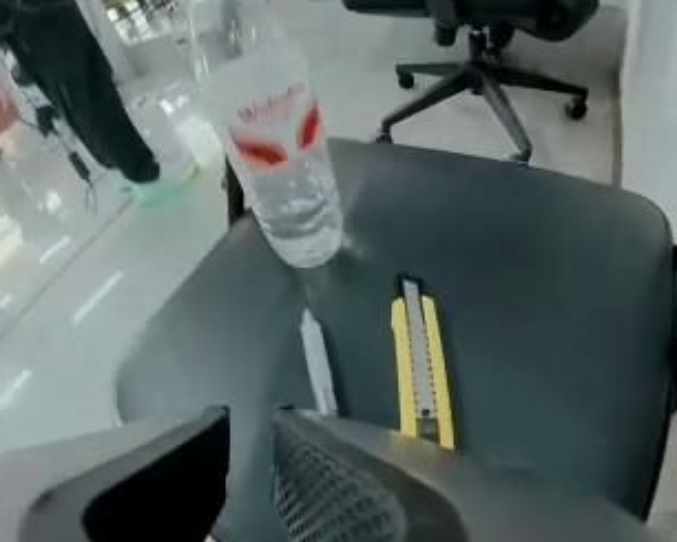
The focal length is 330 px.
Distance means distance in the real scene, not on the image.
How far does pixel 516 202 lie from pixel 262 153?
0.22 metres

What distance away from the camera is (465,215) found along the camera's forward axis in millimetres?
275

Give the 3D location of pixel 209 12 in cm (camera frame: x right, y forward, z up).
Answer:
(-5.5, 12.0, 12.1)

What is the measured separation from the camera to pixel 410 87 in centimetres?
118.6

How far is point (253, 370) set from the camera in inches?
9.13

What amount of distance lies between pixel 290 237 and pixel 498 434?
18.2 cm

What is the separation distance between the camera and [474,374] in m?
0.21

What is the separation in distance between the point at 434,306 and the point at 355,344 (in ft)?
0.20

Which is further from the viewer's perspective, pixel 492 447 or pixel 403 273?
pixel 403 273

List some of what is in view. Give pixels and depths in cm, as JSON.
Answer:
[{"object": "pen", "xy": [315, 361], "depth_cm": 22.0}, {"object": "bottle", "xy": [282, 164], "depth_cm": 18.4}, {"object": "knife", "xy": [419, 361], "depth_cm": 21.0}]

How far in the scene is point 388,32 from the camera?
55.82 inches

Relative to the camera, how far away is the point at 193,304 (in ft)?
0.90

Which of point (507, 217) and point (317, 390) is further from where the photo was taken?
point (507, 217)

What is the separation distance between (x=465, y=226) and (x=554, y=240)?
6.9 centimetres

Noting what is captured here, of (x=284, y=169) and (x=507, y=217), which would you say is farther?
(x=507, y=217)

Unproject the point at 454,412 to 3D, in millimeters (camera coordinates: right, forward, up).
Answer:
(71, 198, -84)

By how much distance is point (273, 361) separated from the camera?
0.23 m

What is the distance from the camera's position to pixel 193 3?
0.12 metres
